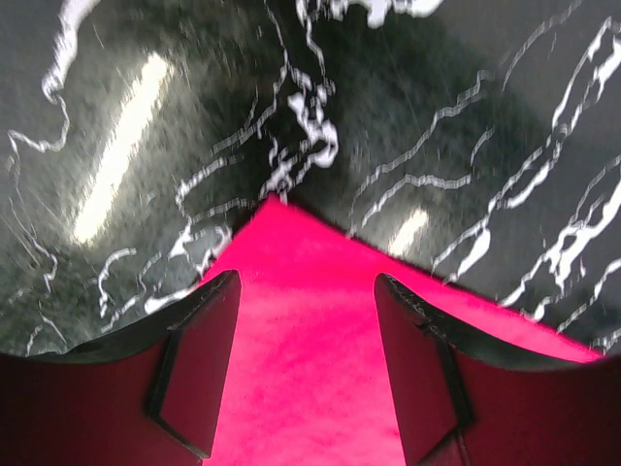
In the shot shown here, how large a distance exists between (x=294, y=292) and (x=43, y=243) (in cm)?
11.2

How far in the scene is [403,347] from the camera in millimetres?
110

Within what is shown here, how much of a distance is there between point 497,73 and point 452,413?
0.144m

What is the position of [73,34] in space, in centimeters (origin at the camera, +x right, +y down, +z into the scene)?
(-8.3, -7.0, 13.0)

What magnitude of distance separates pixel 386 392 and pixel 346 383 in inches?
1.12

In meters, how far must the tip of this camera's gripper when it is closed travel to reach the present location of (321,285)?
0.040

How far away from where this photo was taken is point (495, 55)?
0.155 m

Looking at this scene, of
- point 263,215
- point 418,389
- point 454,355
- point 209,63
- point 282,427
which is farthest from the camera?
point 282,427

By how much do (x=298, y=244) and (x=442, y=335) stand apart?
9.9 centimetres

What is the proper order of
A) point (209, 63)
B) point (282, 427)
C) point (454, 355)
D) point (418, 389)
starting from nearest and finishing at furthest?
point (454, 355) < point (418, 389) < point (209, 63) < point (282, 427)

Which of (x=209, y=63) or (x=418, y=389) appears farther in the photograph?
(x=209, y=63)

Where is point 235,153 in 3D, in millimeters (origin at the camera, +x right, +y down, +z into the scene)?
(-32, -34, 156)

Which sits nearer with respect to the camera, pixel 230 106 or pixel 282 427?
pixel 230 106

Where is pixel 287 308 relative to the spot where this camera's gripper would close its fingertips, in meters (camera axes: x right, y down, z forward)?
(-0.010, 0.017, 0.042)

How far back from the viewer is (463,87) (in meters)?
0.159

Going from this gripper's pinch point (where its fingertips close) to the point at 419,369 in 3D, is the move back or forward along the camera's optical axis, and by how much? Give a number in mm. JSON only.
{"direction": "back", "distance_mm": 56}

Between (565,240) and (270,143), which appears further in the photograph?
(565,240)

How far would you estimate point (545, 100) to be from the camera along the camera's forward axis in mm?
167

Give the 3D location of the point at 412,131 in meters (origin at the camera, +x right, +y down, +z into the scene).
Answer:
(0.044, -0.045, 0.164)

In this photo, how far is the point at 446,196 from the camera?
0.591 feet

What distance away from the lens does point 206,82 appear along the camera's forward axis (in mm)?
142

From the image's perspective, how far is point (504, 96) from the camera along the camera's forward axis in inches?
6.42

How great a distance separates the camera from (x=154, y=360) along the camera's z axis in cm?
7.3

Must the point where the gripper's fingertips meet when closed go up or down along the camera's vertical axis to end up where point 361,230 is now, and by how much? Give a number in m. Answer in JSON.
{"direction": "up", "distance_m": 0.022}

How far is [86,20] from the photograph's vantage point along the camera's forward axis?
0.422 ft

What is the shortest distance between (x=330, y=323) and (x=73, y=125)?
0.476ft
